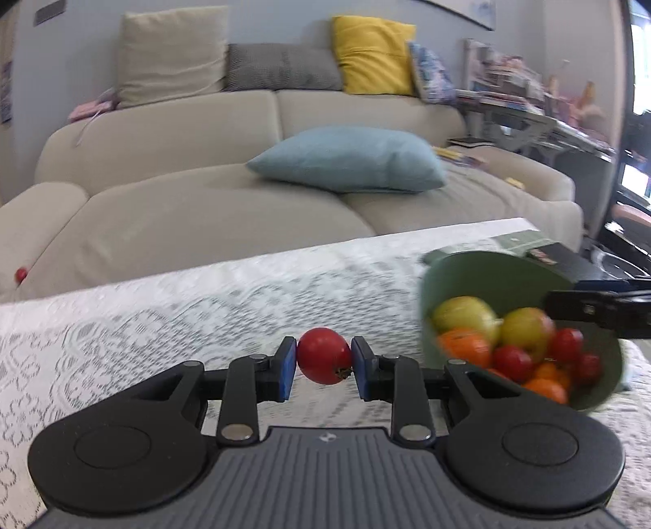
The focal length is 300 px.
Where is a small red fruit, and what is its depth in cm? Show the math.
Position in the image: (324, 356)
Edges: (324, 327), (324, 384)
Size in the image = 384 - 327 = 57 px
Physical size ≈ 2.9 cm
Distance from the camera = focal length × physical size / size in the image = 300 × 2.9 / 57 = 15.3 cm
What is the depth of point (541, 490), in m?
0.034
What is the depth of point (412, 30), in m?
1.099
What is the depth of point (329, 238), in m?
0.500
